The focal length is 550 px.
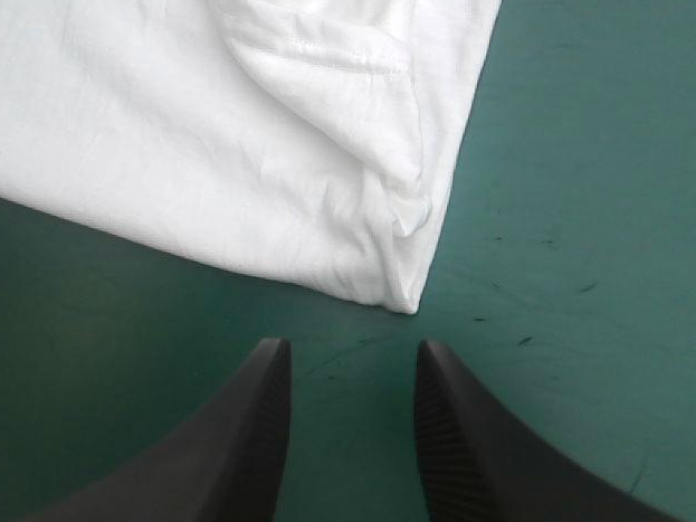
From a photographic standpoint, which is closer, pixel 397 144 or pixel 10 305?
pixel 397 144

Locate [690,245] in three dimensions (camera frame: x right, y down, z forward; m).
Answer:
(0.132, -0.006, 0.215)

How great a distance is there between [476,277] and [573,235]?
1.65 inches

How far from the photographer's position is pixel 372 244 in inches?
8.48

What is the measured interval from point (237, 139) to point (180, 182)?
1.26 inches

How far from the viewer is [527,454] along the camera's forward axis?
78 millimetres

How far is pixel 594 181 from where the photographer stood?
22.4 centimetres

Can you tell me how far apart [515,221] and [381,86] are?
7.7cm

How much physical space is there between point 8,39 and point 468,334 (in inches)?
10.52

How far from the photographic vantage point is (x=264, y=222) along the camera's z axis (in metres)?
0.23

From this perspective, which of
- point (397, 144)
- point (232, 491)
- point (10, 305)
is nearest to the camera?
point (232, 491)

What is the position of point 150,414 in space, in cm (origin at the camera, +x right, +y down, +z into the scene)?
(-8.3, 6.4, 23.6)

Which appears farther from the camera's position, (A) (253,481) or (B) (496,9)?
(B) (496,9)

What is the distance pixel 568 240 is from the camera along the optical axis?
0.730 ft

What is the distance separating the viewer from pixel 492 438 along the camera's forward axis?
82 millimetres

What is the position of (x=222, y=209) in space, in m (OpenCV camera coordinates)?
(-0.054, -0.022, 0.239)

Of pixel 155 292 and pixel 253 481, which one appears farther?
pixel 155 292

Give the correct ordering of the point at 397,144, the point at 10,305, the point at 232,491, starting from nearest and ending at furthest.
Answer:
the point at 232,491, the point at 397,144, the point at 10,305

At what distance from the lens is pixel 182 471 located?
0.237ft

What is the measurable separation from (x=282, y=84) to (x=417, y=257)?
0.301 ft

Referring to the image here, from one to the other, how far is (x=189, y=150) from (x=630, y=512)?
0.741 ft

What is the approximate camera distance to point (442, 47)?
0.24 m

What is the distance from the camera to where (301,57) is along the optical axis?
0.748 ft
